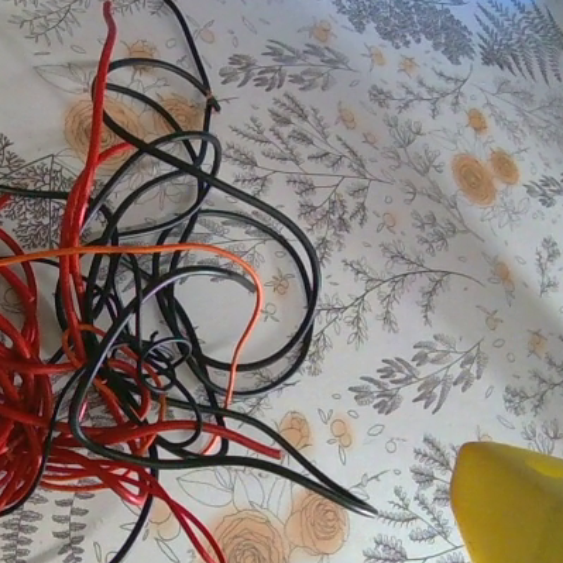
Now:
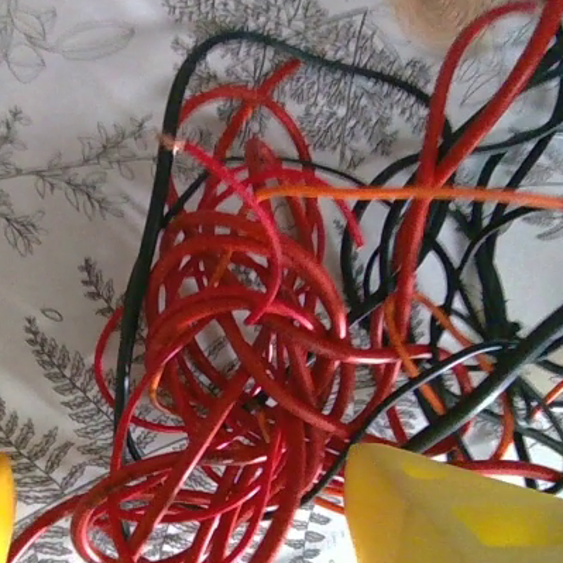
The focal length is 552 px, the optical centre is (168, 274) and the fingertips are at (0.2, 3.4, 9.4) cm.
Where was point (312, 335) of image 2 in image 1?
[4, 359]
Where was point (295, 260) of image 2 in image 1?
out of view
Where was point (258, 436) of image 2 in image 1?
out of view
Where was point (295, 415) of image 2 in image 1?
[6, 417]
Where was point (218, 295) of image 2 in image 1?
out of view
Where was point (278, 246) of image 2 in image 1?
out of view
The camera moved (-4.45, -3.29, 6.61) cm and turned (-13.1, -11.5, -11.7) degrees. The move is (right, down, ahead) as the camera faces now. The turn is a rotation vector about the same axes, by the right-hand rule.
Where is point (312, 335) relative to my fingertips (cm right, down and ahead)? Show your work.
Same point in image 1: (4, 359)
Lens distortion: small
Corrected for the turn = (4, 359) rotated by (13.1, 11.5, 11.7) degrees = (119, 209)
Disparity in x = 119 - 312 = -193 px
Pixels from centre = 119 - 168 = -49 px
Depth = (focal length × move right - pixels from centre × move ahead) / disparity = (552 × (-4.45) - (-49) × 6.61) / (-193) = (-2456.4 - (-323.89)) / (-193) = -2132.51 / (-193) = 11.0 cm
Right of the camera = (x - centre x) × depth / focal length = (312 - 168) × 11.0 / 552 = 2.9 cm
Down from the camera = (y - centre y) × depth / focal length = (335 - 274) × 11.0 / 552 = 1.2 cm
Offset = (right, down, depth) - fingertips = (2.9, 1.2, 11.0) - (0.2, 3.4, 9.4) = (2.7, -2.2, 1.6) cm
Would closing now pinch that exact spot? no
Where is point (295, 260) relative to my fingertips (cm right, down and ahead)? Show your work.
Same point in image 1: out of view, so can't triangulate
Depth by eye ≈ 10.7 cm
Right of the camera = (x - centre x) × depth / focal length = (295 - 168) × 10.7 / 552 = 2.5 cm
Down from the camera = (y - centre y) × depth / focal length = (260 - 274) × 10.7 / 552 = -0.3 cm
Offset = (right, down, depth) - fingertips = (2.5, -0.3, 10.7) - (0.2, 3.4, 9.4) = (2.3, -3.7, 1.3) cm
Would closing now pinch that exact spot? no
